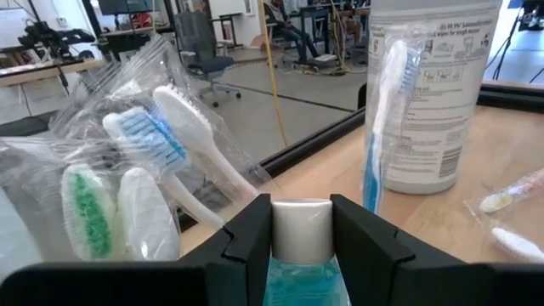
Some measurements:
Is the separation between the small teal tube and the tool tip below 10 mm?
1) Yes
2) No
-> 2) No
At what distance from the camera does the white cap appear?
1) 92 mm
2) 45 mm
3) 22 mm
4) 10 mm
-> 1) 92 mm
